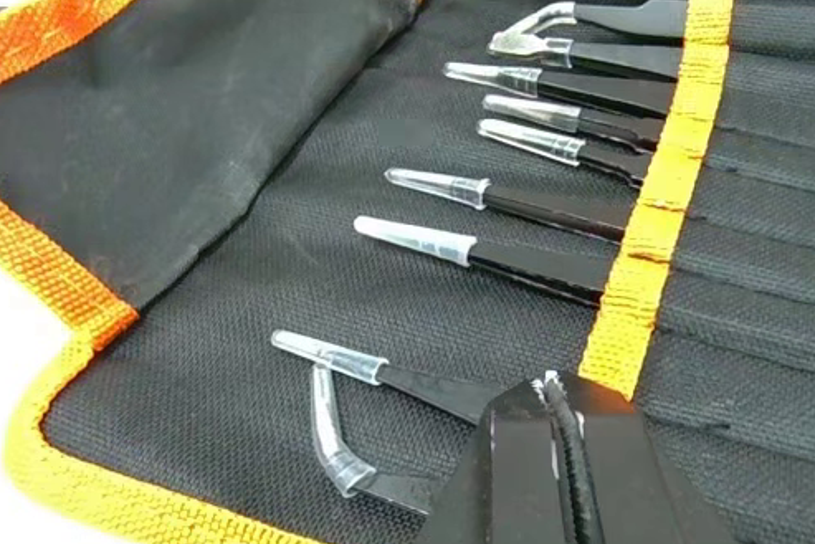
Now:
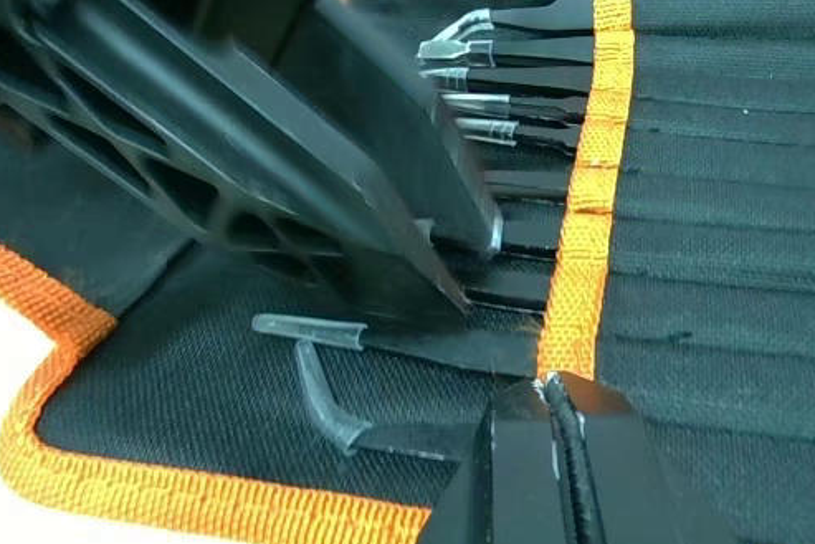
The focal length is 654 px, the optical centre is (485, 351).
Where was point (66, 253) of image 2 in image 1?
[99, 233]
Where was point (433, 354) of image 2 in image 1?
[450, 405]
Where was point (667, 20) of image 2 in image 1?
[767, 38]
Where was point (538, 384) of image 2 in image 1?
on the gripper
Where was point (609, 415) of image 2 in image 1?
on the gripper
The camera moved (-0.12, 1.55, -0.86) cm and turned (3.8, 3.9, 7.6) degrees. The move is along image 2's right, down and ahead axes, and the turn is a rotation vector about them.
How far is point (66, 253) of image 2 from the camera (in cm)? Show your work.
Match in image 1: (99, 233)
Lens distortion: small
Without the rotation = (99, 233) rotated by (-3.8, -3.9, -7.6) degrees = (30, 330)
Shift in y = 330 - 253 = 77 px
Pixels from centre = 330 - 351 = -21 px
Depth = (focal length * move down - pixels from centre * move ahead) / shift = (654 * 1.55 - (-21) * (-0.86)) / 77 = (1013.7 - 18.06) / 77 = 995.64 / 77 = 12.9 cm
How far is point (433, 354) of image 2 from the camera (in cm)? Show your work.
Match in image 1: (450, 405)
Lens distortion: small
Without the rotation = (450, 405) rotated by (-3.8, -3.9, -7.6) degrees = (415, 456)
Shift in y = 456 - 354 = 102 px
Pixels from centre = 456 - 351 = 105 px
Depth = (focal length * move down - pixels from centre * move ahead) / shift = (654 * 1.55 - 105 * (-0.86)) / 102 = (1013.7 - (-90.3)) / 102 = 1104 / 102 = 10.8 cm
